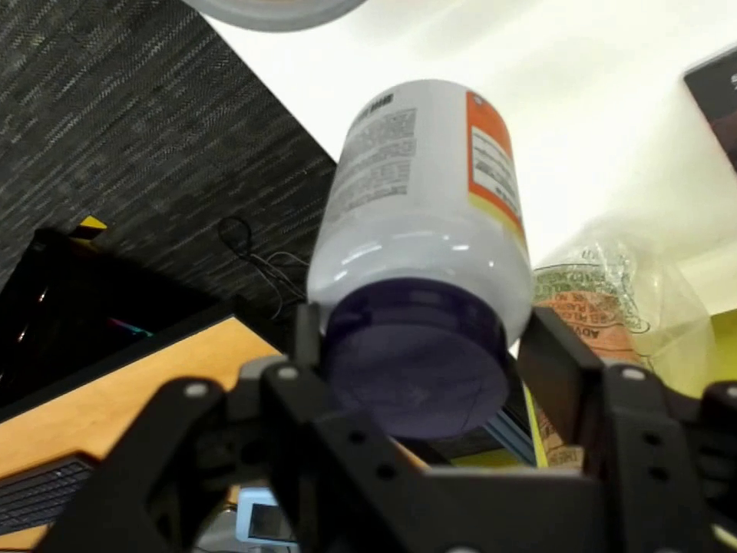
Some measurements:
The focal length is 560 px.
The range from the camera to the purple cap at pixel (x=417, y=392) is 14 centimeters.
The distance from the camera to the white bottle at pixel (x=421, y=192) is 15 centimeters.
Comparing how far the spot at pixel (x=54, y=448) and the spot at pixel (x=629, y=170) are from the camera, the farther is the spot at pixel (x=54, y=448).
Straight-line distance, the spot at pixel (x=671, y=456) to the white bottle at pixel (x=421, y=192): 8 centimeters.
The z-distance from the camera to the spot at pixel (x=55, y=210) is 139 centimeters.
